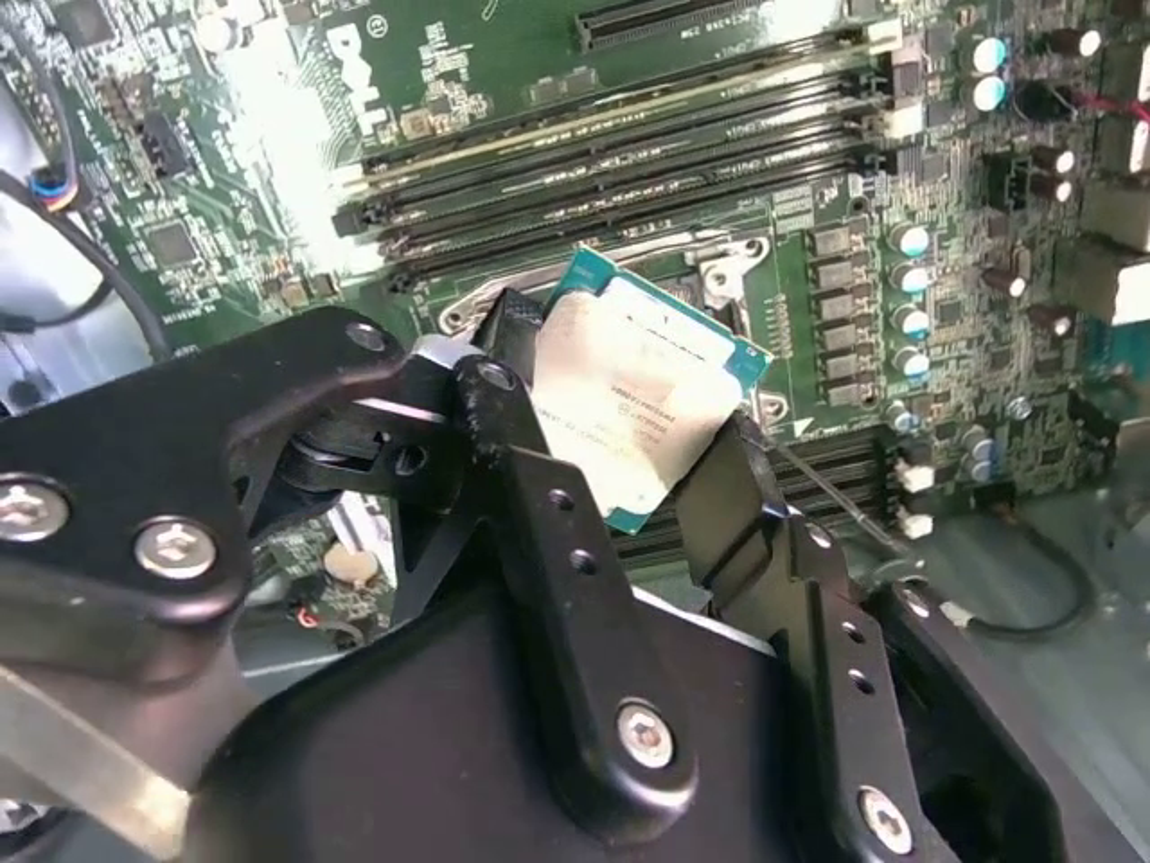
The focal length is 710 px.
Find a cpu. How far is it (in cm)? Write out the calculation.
Position in the image: (638, 407)
Edges: (536, 346), (705, 449)
Size in pixels = √((705 − 536)² + (449 − 346)²) = 198 px
Actual size ≈ 4.2 cm
Distance from the camera = focal length × actual size / size in pixels = 710 × 4.2 / 198 = 15.1 cm
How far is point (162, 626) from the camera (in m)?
0.06
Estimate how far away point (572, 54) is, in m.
0.19
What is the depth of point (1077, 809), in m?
0.09
